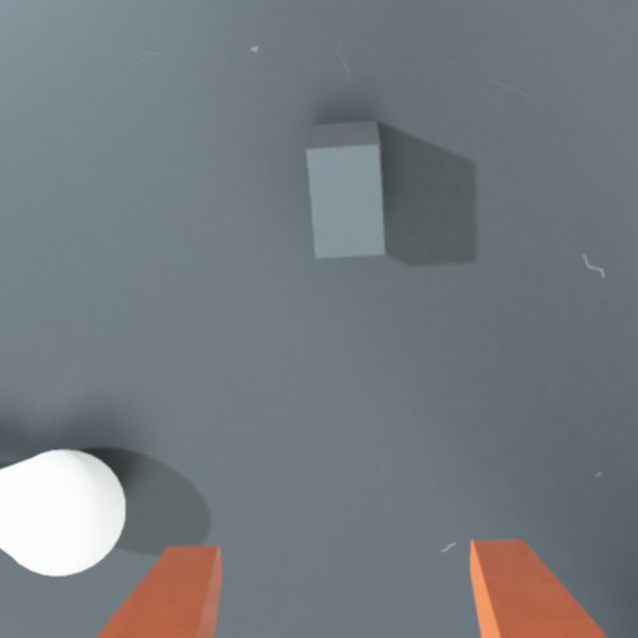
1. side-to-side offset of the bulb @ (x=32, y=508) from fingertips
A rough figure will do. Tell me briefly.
125 millimeters to the left, roughly.
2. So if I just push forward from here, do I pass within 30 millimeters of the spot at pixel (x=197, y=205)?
no
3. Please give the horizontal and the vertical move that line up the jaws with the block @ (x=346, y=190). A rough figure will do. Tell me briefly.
Move 3 millimeters to the right and 8 millimeters up.
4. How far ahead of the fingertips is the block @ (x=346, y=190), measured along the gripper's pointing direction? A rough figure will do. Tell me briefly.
193 millimeters.
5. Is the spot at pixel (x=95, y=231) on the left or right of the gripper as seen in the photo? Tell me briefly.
My answer: left.
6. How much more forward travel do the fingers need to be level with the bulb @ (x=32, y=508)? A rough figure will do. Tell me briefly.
Roughly 188 millimeters ahead of the tips.
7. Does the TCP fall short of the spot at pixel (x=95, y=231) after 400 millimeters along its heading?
no
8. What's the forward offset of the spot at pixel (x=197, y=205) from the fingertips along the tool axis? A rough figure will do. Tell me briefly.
Roughly 235 millimeters.
